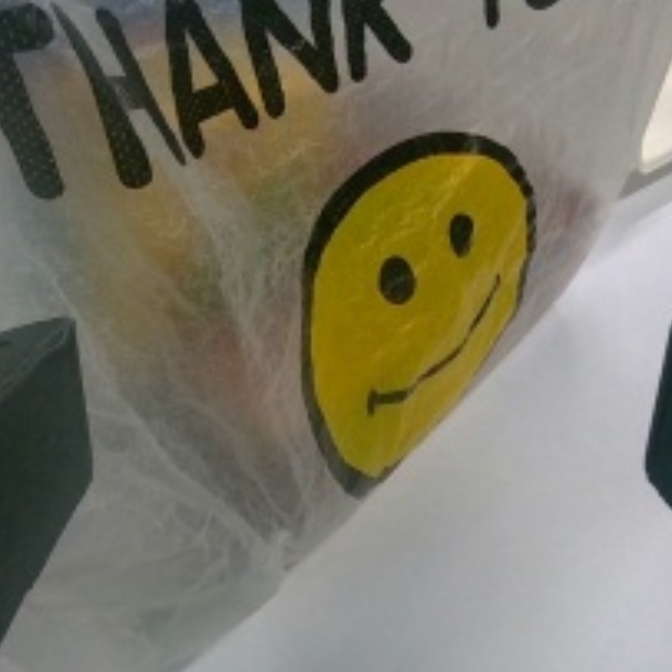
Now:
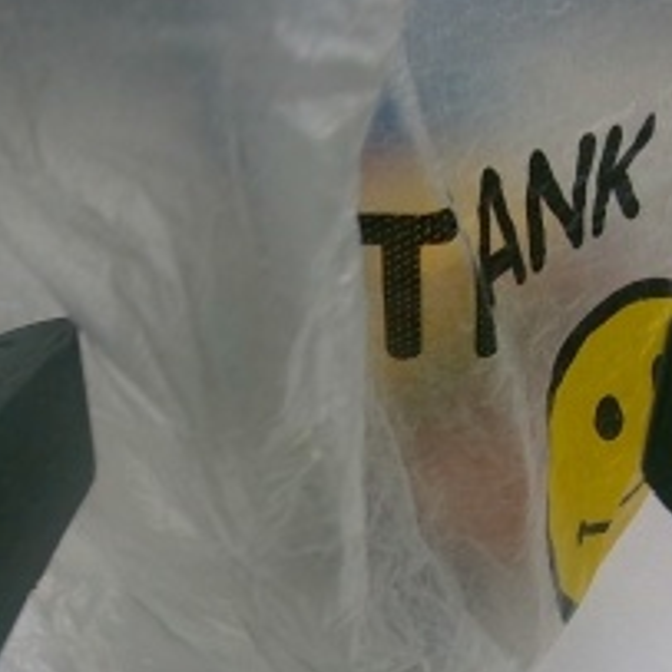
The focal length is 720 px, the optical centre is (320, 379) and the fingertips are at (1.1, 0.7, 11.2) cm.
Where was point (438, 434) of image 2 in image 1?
[121, 285]
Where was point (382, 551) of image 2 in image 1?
[100, 418]
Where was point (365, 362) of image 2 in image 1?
[7, 205]
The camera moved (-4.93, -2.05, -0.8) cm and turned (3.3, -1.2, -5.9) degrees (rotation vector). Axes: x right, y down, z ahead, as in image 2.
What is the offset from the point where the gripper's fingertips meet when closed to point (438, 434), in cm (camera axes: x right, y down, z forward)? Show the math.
In image 1: (121, 285)
Lens distortion: small
With the camera's turn undone = (121, 285) rotated by (-3.3, 1.2, 5.9) degrees = (147, 308)
Disparity in x = 147 - 438 = -291 px
Pixels from centre = 147 - 320 = -173 px
Depth = (focal length · move right - pixels from centre · move ahead) / disparity = (720 · (-4.93) - (-173) · (-0.8)) / (-291) = (-3549.6 - 138.4) / (-291) = -3688 / (-291) = 12.7 cm
Right of the camera = (x - centre x) · depth / focal length = (438 - 320) · 12.7 / 720 = 2.1 cm
Down from the camera = (y - centre y) · depth / focal length = (434 - 379) · 12.7 / 720 = 1.0 cm
From the fingertips = (right, down, depth) - fingertips = (2.1, 1.0, 12.7) - (1.1, 0.7, 11.2) = (1.0, 0.3, 1.5) cm
Between the fingers? maybe
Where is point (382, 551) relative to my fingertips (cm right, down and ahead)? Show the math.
In image 1: (100, 418)
Lens distortion: small
With the camera's turn undone = (100, 418) rotated by (-3.3, 1.2, 5.9) degrees = (111, 437)
Disparity in x = 111 - 382 = -271 px
Pixels from centre = 111 - 320 = -209 px
Depth = (focal length · move right - pixels from centre · move ahead) / disparity = (720 · (-4.93) - (-209) · (-0.8)) / (-271) = (-3549.6 - 167.2) / (-271) = -3716.8 / (-271) = 13.7 cm
Right of the camera = (x - centre x) · depth / focal length = (382 - 320) · 13.7 / 720 = 1.2 cm
Down from the camera = (y - centre y) · depth / focal length = (551 - 379) · 13.7 / 720 = 3.3 cm
From the fingertips = (right, down, depth) - fingertips = (1.2, 3.3, 13.7) - (1.1, 0.7, 11.2) = (0.1, 2.6, 2.5) cm
Between the fingers? no
